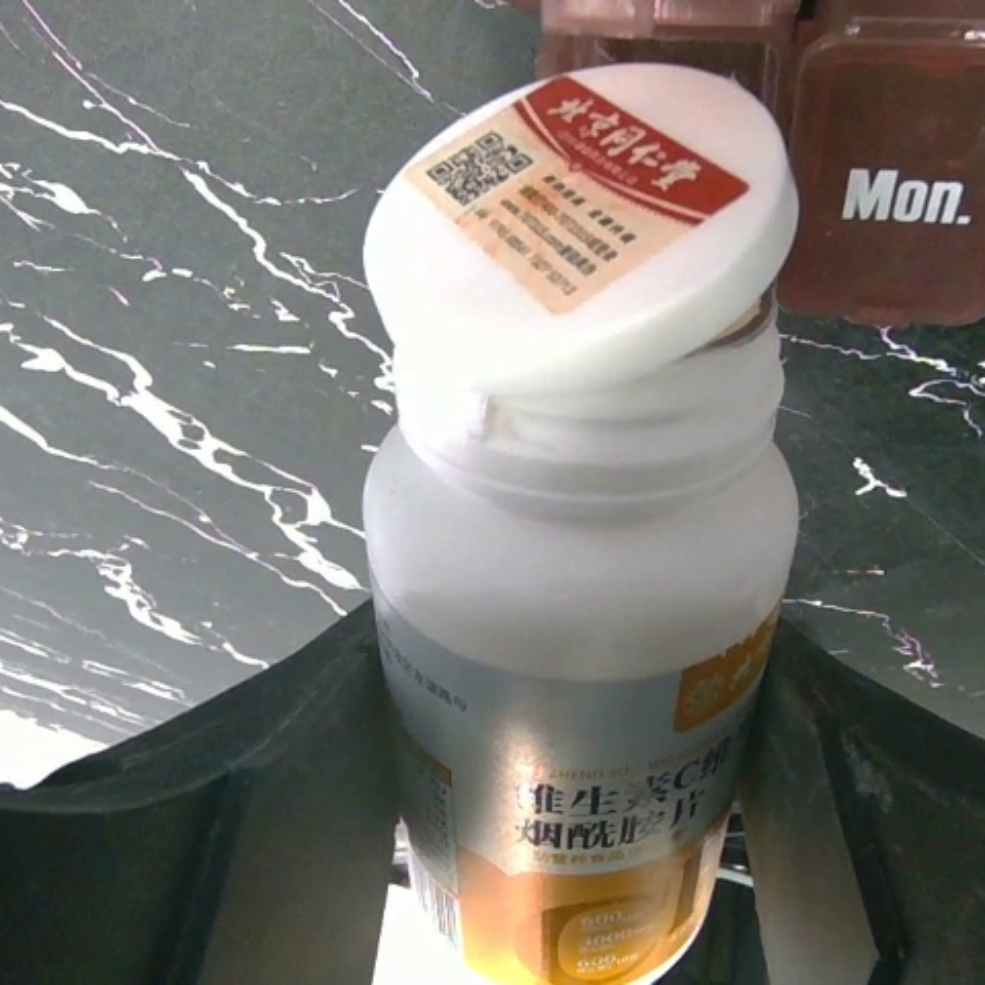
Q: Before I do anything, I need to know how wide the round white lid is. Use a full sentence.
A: The width across the round white lid works out to 3.8 centimetres.
